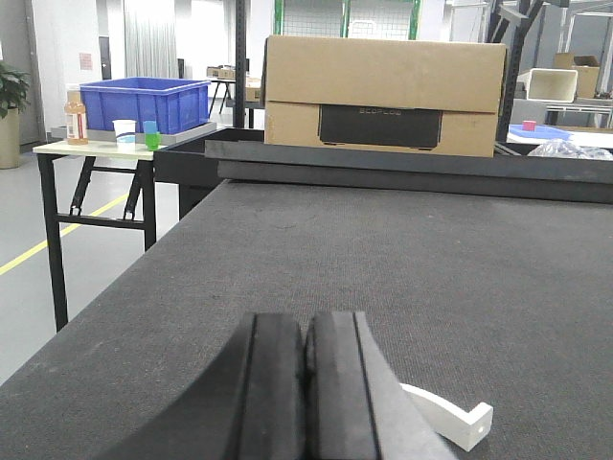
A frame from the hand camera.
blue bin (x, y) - [144, 104]
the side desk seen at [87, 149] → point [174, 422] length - 58.2 in
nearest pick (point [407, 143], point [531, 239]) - Point [531, 239]
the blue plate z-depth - Not in this picture
